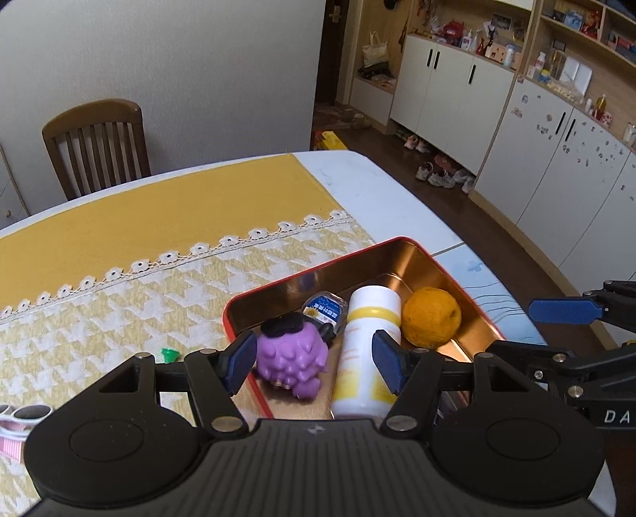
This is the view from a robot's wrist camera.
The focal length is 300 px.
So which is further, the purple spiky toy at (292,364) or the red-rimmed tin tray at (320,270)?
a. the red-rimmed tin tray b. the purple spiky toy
a
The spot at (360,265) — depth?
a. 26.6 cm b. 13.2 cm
a
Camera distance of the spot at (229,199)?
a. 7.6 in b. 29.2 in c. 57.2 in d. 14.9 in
d
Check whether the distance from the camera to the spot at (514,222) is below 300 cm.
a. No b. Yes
b
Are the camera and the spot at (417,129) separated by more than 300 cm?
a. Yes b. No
b
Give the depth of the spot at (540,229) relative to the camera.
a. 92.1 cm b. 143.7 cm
b
